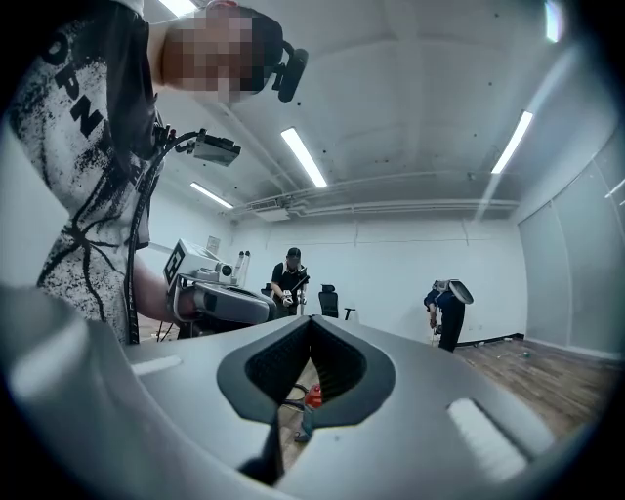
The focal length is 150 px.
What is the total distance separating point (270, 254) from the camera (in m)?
4.450

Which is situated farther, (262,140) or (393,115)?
(262,140)

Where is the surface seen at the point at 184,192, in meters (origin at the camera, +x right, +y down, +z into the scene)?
(-4.136, -1.652, 3.682)

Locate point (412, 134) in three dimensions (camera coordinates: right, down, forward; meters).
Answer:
(1.918, -2.132, 2.131)

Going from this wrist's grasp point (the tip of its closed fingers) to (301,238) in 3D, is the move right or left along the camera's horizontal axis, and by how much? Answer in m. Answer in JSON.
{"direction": "left", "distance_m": 0.336}

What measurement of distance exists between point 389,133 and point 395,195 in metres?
1.562

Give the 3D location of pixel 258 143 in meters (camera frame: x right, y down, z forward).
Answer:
(-1.055, -1.944, 2.405)

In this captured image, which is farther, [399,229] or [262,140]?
[399,229]

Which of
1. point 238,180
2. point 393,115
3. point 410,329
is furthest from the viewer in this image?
point 238,180

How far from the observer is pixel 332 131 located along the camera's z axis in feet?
7.856

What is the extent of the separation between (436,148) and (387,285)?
3.152 metres

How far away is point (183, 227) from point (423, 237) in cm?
661.9

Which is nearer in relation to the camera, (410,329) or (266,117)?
(266,117)

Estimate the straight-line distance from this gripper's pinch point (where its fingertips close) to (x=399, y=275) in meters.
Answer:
3.334

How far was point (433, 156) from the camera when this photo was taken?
245.8 centimetres

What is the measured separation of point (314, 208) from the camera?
3491mm

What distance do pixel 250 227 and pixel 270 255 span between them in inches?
64.89

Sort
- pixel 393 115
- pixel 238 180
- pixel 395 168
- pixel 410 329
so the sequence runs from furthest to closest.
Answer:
pixel 238 180 → pixel 395 168 → pixel 410 329 → pixel 393 115

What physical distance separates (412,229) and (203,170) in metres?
5.372

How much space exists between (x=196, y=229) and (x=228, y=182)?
202.5cm

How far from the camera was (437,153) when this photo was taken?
7.731 ft

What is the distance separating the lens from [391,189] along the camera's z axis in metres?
3.449

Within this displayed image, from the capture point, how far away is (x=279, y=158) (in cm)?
304.8

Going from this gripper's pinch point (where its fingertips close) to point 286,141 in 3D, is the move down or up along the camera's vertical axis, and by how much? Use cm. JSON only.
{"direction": "up", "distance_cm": 146.0}

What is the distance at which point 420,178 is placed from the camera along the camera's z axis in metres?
2.802

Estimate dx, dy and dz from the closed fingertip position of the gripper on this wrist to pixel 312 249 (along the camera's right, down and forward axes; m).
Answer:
(-0.003, 0.081, 3.780)

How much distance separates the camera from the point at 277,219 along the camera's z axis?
4.378 meters
